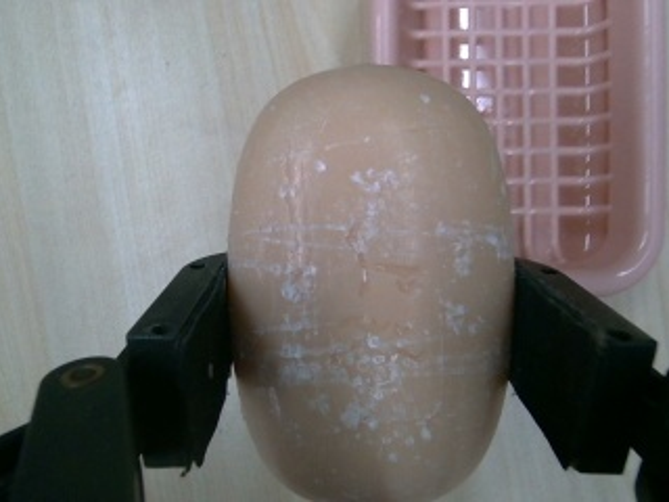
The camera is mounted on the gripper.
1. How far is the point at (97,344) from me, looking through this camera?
~16.8 cm
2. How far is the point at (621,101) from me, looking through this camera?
~13.9 cm
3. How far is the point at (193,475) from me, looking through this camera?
~16.9 cm
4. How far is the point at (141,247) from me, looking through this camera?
~16.8 cm
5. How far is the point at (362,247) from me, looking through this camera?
~7.0 cm
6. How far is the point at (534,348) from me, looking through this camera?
~7.9 cm
